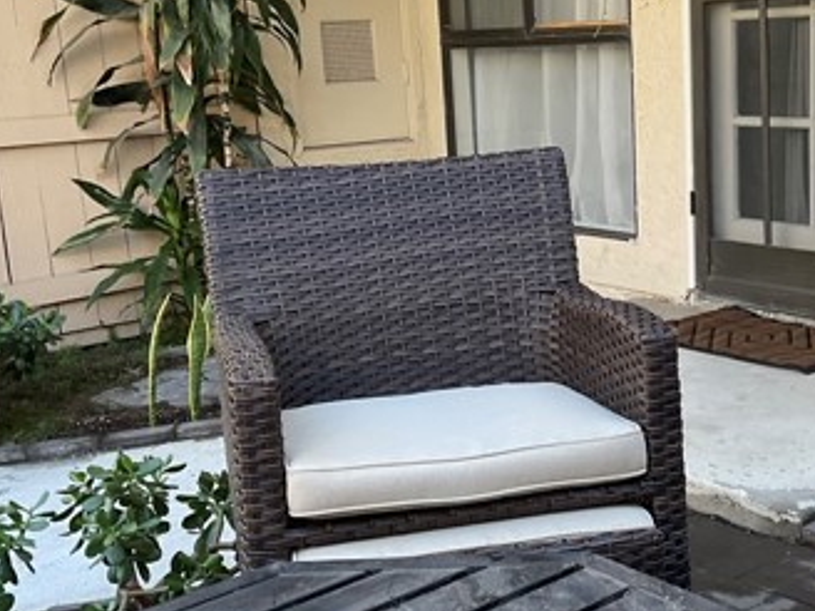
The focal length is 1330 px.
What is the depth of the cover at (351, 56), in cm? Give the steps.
Endpoints: (346, 19), (346, 83)
True size ≈ 27.1 cm
Size in the image = 83 − 19 = 64 px
Distance from the camera = focal length × true size ÷ size in the image = 1330 × 27.1 ÷ 64 = 563.2 cm
